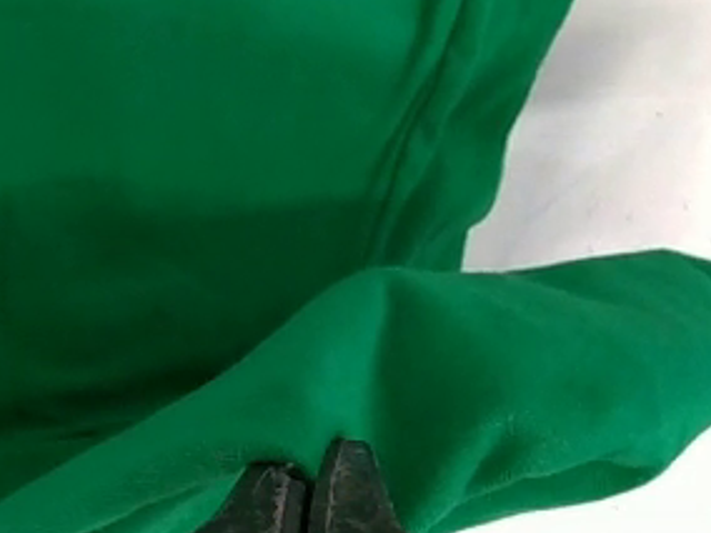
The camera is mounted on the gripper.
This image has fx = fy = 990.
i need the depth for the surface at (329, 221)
29.4 cm

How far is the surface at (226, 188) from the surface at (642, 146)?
24.4 cm

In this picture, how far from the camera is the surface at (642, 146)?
44.5 cm

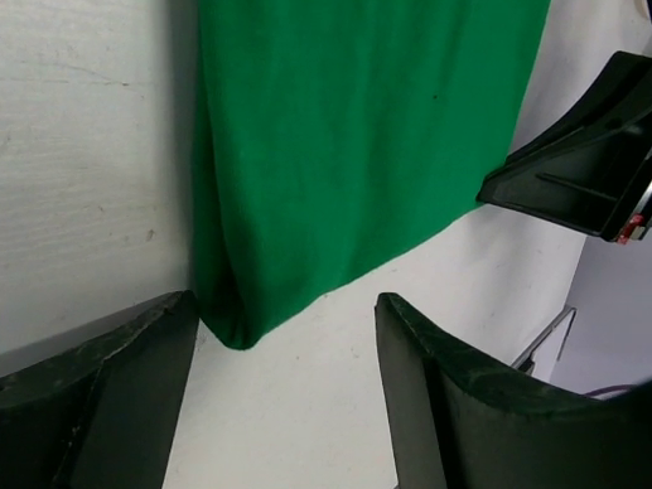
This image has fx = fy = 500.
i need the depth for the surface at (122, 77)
11.3 cm

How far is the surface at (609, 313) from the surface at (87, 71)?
81.0 cm

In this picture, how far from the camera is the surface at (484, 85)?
24.2 cm

